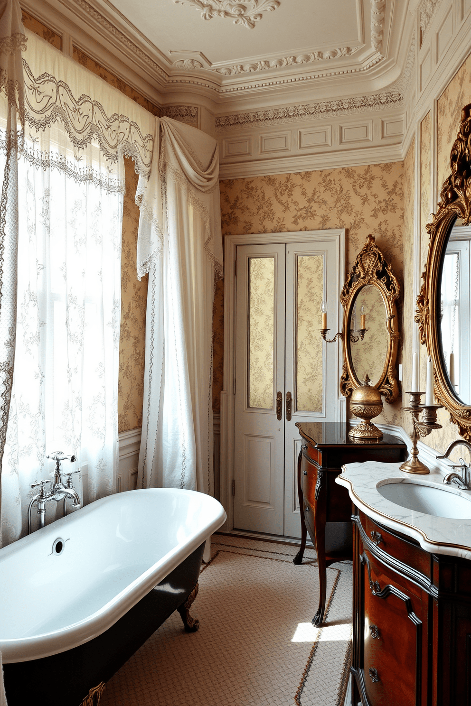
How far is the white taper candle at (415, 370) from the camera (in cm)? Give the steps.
Edge pixels: (415, 352), (415, 392)
Actual size ~ 15.9 cm
Apparent size = 392 - 352 = 40 px
Focal length ~ 480 px
Distance = focal length * actual size / apparent size = 480 * 15.9 / 40 = 190.8 cm
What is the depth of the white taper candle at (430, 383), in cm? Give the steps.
Edge pixels: (430, 355), (430, 406)
Actual size ~ 18.0 cm
Apparent size = 406 - 355 = 51 px
Distance = focal length * actual size / apparent size = 480 * 18.0 / 51 = 169.4 cm
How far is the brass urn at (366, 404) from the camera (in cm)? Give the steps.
Edge pixels: (366, 374), (366, 443)
Actual size ~ 38.4 cm
Apparent size = 443 - 374 = 69 px
Distance = focal length * actual size / apparent size = 480 * 38.4 / 69 = 267.1 cm
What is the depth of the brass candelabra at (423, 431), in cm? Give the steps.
Edge pixels: (425, 392), (418, 474)
Actual size ~ 30.0 cm
Apparent size = sqrt((425 - 418)**2 + (474 - 392)**2) = 82 px
Distance = focal length * actual size / apparent size = 480 * 30.0 / 82 = 175.6 cm
